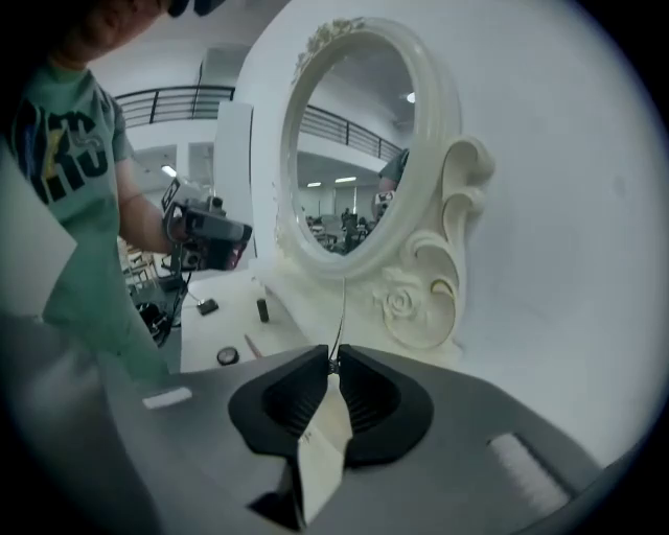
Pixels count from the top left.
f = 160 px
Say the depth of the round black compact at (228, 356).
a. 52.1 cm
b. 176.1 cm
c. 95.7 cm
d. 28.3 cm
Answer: d
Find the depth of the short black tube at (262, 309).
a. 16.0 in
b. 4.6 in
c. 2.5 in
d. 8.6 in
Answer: a
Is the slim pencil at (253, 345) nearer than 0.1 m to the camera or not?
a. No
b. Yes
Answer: a
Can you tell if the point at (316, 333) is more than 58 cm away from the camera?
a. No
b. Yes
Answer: a
